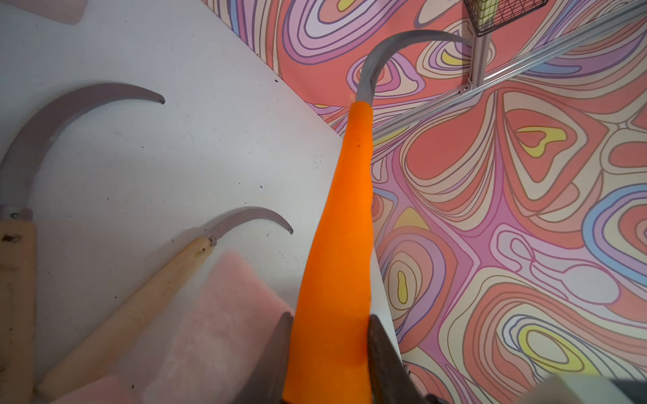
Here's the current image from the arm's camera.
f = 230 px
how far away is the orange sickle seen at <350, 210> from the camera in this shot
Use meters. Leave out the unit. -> 0.101
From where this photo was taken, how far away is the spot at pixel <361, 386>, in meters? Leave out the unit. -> 0.072
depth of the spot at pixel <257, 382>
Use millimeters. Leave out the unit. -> 62
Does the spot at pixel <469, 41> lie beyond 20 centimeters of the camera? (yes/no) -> Yes
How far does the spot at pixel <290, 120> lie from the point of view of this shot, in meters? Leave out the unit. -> 0.506
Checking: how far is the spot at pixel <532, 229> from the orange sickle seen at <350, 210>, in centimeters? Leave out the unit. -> 74.3
